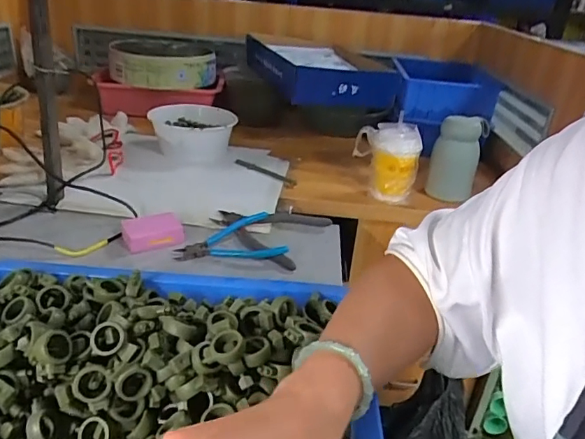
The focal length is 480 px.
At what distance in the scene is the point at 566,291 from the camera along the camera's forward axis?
29.6 centimetres

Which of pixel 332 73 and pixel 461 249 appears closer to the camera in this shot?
pixel 461 249

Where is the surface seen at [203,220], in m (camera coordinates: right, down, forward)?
(-0.139, 0.002, 0.745)

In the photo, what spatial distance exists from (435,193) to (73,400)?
2.223 feet

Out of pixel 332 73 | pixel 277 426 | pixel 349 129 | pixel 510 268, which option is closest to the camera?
pixel 277 426

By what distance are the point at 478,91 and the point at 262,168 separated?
0.490 meters

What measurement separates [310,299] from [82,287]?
21.0 cm

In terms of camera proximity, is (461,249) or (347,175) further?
(347,175)

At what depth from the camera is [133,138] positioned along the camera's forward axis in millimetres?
1031

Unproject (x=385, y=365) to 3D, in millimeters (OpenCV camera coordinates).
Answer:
(70, 110, 362)

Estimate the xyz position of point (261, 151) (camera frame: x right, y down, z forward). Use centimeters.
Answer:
(-6.6, -14.6, 103.3)

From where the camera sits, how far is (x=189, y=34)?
1.362m

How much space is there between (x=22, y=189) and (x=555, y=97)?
2.922 feet

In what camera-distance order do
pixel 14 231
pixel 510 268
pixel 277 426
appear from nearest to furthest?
pixel 277 426
pixel 510 268
pixel 14 231

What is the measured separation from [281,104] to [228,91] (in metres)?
0.145

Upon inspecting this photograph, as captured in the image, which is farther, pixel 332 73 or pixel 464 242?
pixel 332 73

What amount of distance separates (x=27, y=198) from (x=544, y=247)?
0.754m

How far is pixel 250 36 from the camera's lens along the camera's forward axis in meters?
1.237

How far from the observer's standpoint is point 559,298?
0.299 m

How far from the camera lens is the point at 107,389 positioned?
0.357 meters

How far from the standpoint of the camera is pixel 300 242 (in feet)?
2.333

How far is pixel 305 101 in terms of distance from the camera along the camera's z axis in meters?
0.963

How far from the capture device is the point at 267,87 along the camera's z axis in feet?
3.805
